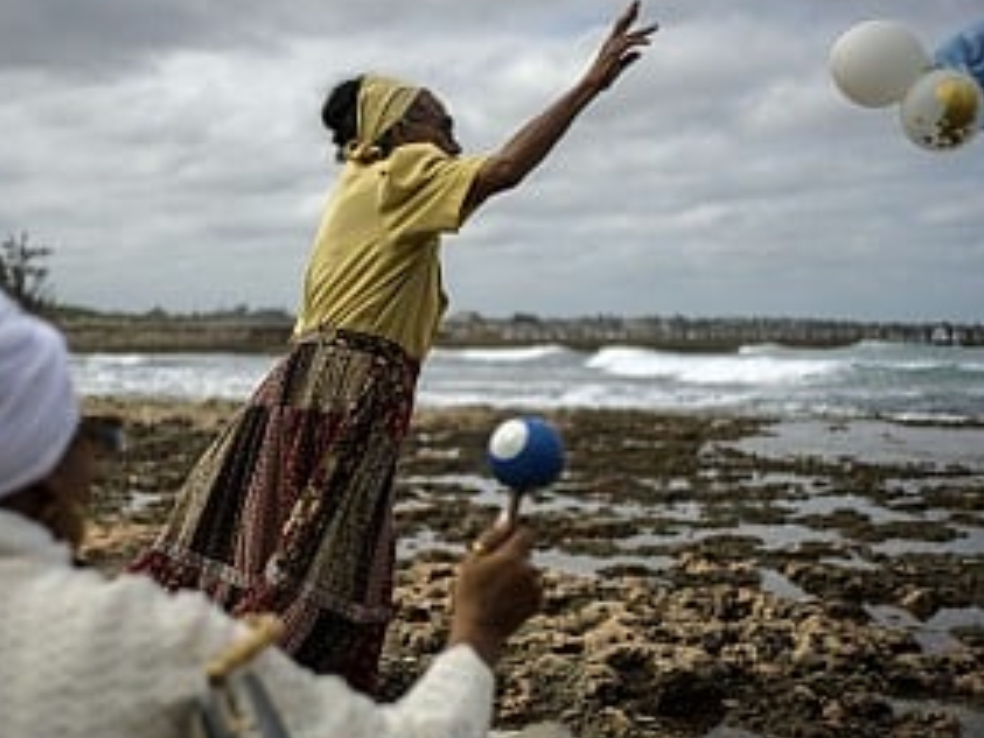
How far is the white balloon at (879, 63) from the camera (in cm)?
421.9
